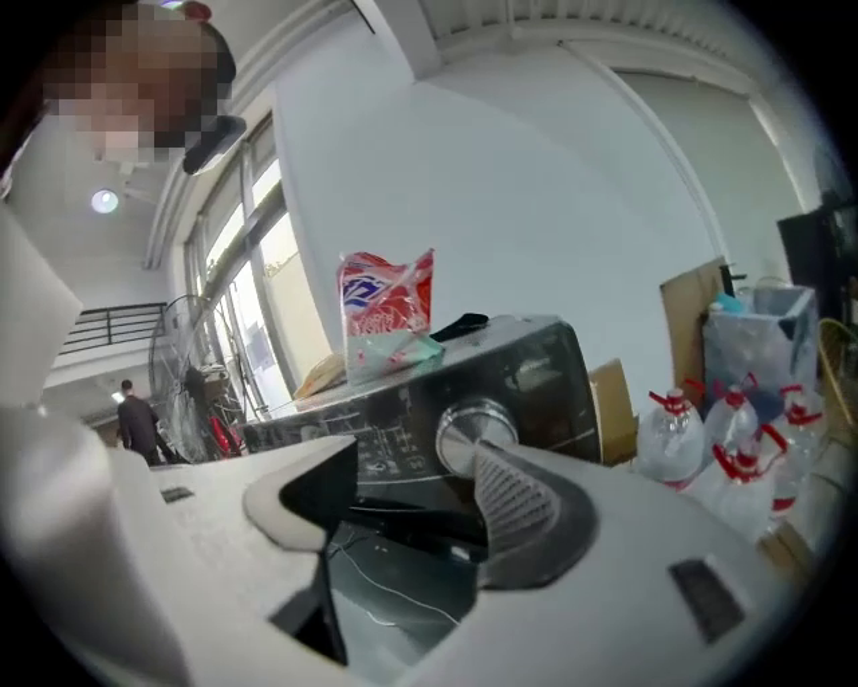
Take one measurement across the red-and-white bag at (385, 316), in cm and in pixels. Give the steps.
Actual size ~ 13.9 cm
Edges: (342, 319), (431, 314)
Size in pixels = sqrt((431 - 342)**2 + (319 - 314)**2) = 89 px
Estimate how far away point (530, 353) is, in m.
0.151
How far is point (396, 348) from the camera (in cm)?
27.0
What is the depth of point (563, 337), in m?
0.142
